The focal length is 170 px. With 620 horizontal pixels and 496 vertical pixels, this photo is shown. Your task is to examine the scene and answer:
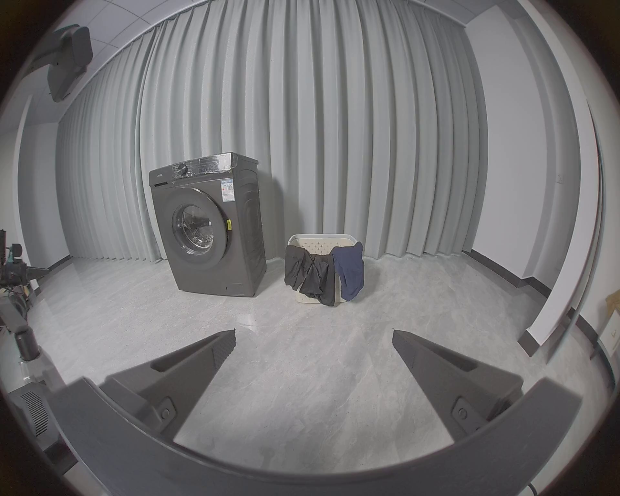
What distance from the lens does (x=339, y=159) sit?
1.168 meters

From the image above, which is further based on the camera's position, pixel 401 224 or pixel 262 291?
pixel 401 224

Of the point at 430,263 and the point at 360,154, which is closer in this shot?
the point at 360,154

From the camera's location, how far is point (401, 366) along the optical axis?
0.556 m

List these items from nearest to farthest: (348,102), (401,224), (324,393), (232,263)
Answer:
(324,393) → (232,263) → (348,102) → (401,224)

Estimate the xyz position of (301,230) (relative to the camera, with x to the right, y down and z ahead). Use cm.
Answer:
(-7.9, -15.3, 145.1)

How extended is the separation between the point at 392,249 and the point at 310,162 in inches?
41.94

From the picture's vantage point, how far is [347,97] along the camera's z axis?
3.387ft

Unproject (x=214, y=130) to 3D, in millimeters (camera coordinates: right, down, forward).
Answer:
(-767, -934, 1065)

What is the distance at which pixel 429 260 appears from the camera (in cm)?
144.9

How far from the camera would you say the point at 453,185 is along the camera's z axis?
1.260 metres

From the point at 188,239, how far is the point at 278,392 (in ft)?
3.226

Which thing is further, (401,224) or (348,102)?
(401,224)

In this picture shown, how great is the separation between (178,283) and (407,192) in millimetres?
1910

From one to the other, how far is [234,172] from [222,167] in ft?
0.217

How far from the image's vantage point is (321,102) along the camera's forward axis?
103.4cm

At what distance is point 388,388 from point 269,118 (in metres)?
1.773

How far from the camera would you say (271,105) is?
3.441 ft

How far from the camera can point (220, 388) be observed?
474 mm

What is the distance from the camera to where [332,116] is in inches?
41.70

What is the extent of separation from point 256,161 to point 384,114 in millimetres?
1044

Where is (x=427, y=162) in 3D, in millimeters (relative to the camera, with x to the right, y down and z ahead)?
(1017, -740, 1184)

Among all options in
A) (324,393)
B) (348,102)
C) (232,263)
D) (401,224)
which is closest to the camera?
(324,393)
